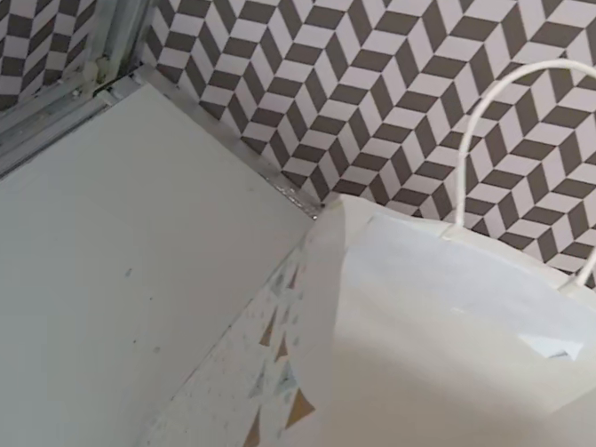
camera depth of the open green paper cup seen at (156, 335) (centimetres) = not visible
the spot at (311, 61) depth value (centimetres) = 51
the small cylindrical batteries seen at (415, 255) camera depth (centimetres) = can't see any small cylindrical batteries
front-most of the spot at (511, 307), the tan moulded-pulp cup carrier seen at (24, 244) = not in frame
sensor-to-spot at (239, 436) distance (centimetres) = 23
